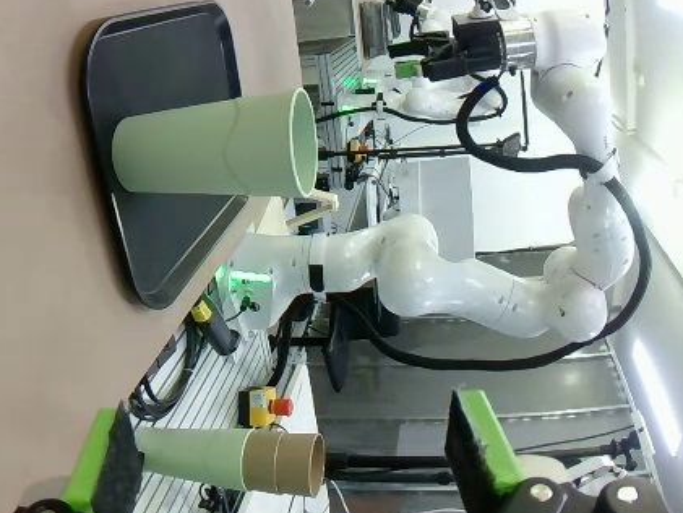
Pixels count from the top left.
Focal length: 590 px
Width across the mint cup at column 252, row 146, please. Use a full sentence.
The mint cup at column 252, row 146 has a width of 0.070 meters.
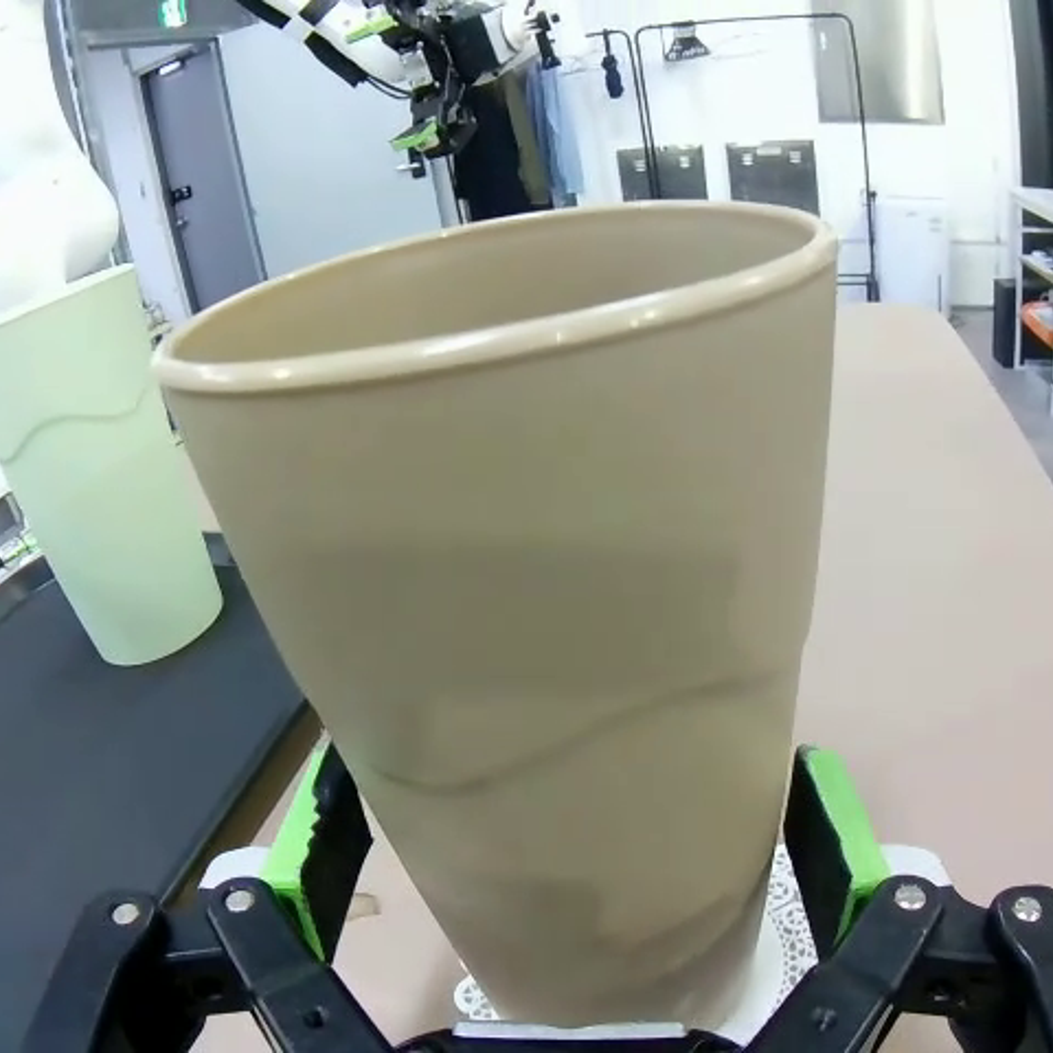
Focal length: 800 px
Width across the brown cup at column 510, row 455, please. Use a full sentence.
The brown cup at column 510, row 455 has a width of 0.060 meters.
